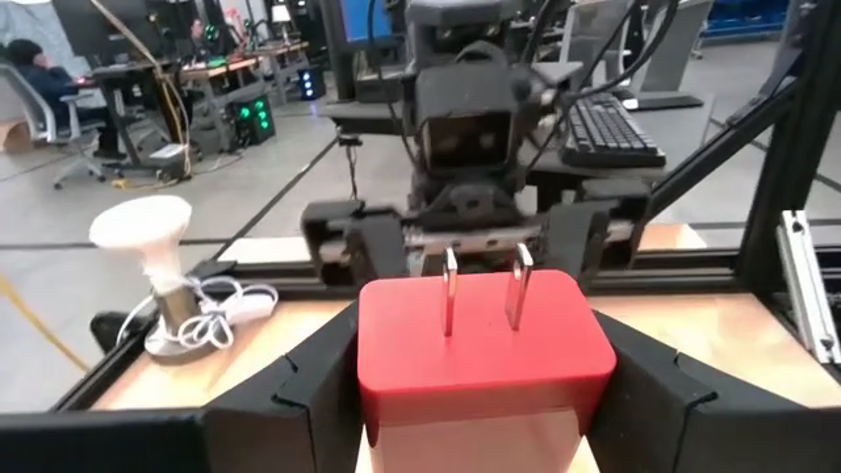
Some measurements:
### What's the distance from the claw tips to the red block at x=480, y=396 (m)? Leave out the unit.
0.036

